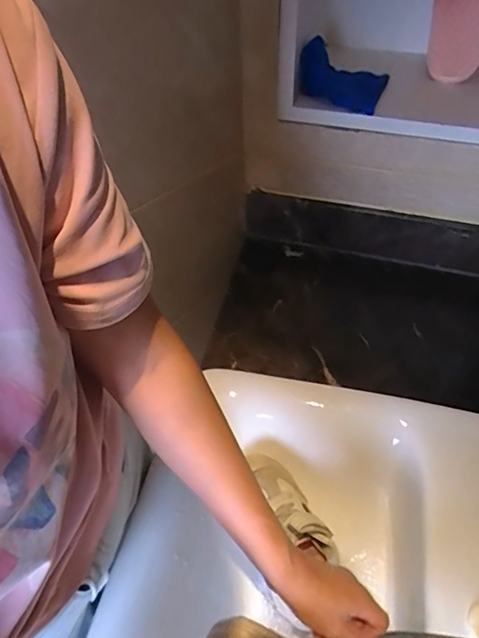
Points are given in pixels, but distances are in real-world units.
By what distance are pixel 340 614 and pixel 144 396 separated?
0.24m

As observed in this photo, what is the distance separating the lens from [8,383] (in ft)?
0.64

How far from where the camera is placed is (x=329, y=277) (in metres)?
0.84

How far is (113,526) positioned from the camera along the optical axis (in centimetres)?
39.7

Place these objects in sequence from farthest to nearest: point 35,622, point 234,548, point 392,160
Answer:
point 392,160 → point 234,548 → point 35,622

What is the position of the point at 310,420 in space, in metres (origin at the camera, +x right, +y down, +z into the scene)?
(0.091, 0.130, 0.570)

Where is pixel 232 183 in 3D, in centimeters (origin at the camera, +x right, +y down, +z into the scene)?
(-1.5, -26.4, 86.3)

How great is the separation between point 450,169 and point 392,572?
58.4 cm

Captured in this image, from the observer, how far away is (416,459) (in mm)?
536

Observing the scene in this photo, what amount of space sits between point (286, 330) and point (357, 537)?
1.089ft

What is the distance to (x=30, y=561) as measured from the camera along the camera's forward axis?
0.873 ft

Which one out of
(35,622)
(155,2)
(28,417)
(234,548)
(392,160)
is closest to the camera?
(28,417)

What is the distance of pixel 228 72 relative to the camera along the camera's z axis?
713mm

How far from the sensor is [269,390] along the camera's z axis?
580 mm

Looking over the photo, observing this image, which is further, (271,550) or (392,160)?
(392,160)

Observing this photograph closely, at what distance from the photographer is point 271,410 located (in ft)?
1.89

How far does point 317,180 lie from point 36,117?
2.153 ft

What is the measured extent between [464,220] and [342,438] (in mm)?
457

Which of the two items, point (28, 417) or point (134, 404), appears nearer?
point (28, 417)

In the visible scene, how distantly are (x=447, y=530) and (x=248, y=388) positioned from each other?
28.3 centimetres

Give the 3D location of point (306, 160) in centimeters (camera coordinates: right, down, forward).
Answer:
(11.6, -27.3, 76.3)

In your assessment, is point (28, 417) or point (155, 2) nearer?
point (28, 417)

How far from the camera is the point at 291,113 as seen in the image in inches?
27.88
